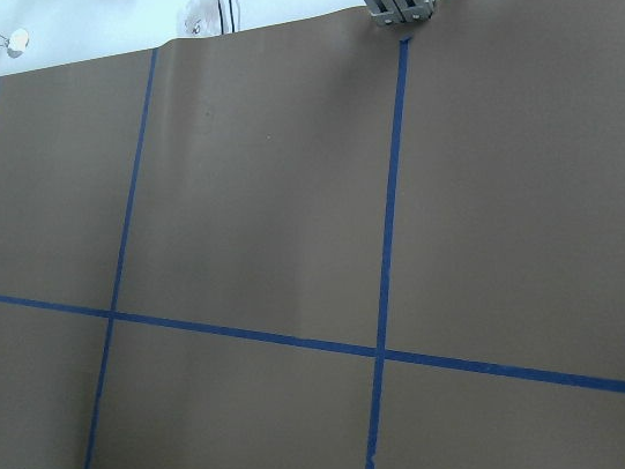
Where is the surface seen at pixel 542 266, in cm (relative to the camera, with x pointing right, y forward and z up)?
(21.4, 49.2, -3.0)

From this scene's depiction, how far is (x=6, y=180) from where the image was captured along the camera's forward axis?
92.3cm

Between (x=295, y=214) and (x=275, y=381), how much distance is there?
7.65 inches

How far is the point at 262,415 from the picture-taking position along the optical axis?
1.975ft

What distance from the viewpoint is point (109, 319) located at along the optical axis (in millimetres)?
746

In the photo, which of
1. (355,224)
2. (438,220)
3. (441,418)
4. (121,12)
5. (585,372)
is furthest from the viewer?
(121,12)

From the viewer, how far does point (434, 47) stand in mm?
586

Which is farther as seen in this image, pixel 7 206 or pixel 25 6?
pixel 25 6

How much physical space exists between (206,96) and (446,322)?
1.464ft

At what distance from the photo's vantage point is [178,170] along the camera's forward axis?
0.734 m

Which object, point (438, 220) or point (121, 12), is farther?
point (121, 12)

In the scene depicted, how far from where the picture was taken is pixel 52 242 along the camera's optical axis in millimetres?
833

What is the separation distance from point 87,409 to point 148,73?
0.490m

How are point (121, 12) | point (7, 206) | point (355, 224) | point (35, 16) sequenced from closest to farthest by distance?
point (355, 224), point (7, 206), point (121, 12), point (35, 16)

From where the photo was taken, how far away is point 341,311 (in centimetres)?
58.0

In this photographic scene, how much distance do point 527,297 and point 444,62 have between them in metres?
0.265

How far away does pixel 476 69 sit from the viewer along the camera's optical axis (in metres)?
0.558

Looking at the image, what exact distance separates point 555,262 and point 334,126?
0.287 metres

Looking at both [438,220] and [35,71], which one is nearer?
[438,220]

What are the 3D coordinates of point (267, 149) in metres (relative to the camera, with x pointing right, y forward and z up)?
(-0.056, 0.668, 0.106)

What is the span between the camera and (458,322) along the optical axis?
0.518 metres

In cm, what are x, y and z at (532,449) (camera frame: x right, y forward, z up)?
(19.5, 46.7, -19.2)

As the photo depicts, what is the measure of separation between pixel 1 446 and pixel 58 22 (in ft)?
2.710
